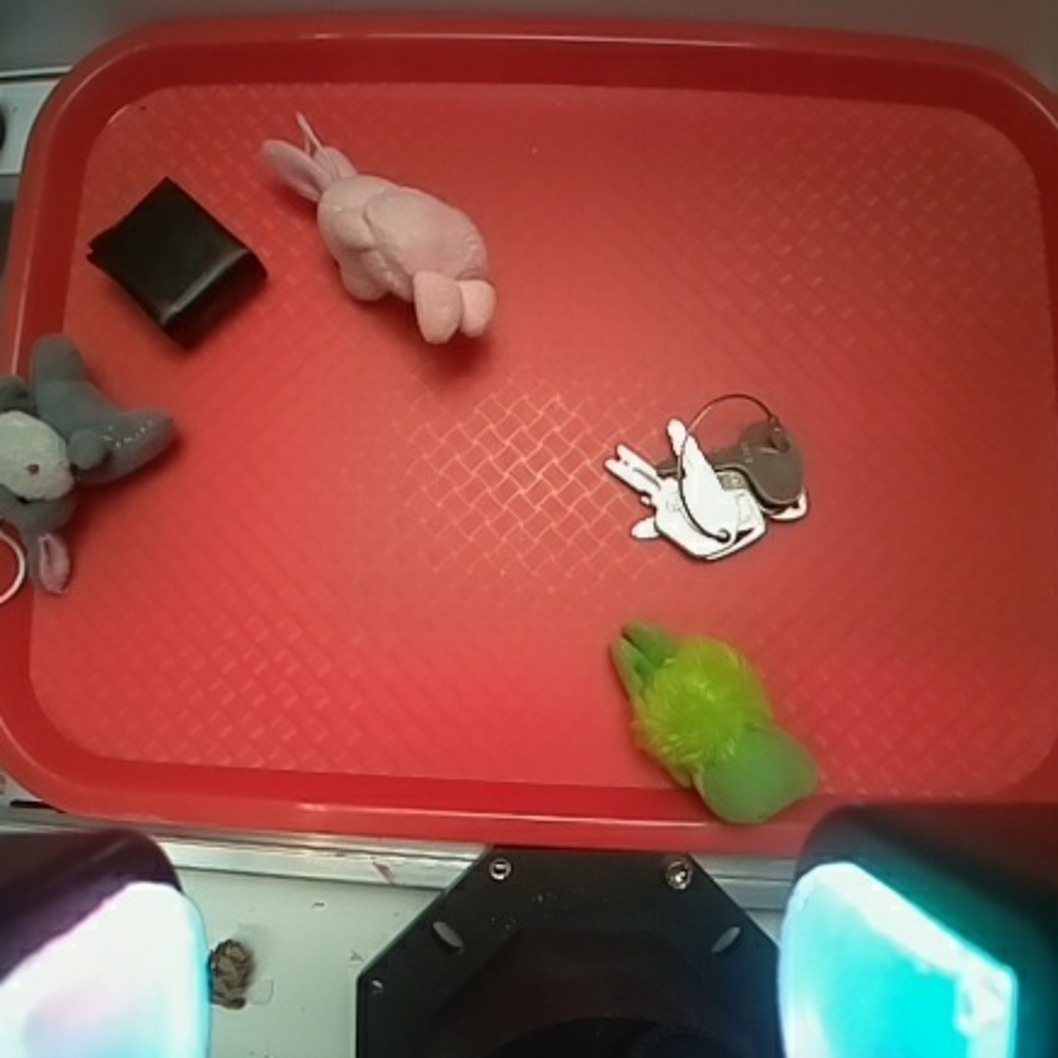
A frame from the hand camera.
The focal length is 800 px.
Input: What gripper opening do I need for the small black box near (177, 255)? A rough figure will do.
Output: 6 cm.
Input: How far apart are the green plush near (708, 720) and the grey plush near (44, 449) in real space, point to point? A rough figure will do.
Output: 24 cm.
Input: What's the depth to the grey plush near (44, 449)? A rough figure will do.
Output: 27 cm.
Input: What is the true 3D distance from the pink plush near (391, 236) to the tray near (456, 703)? A rough figure will do.
Output: 17 cm.
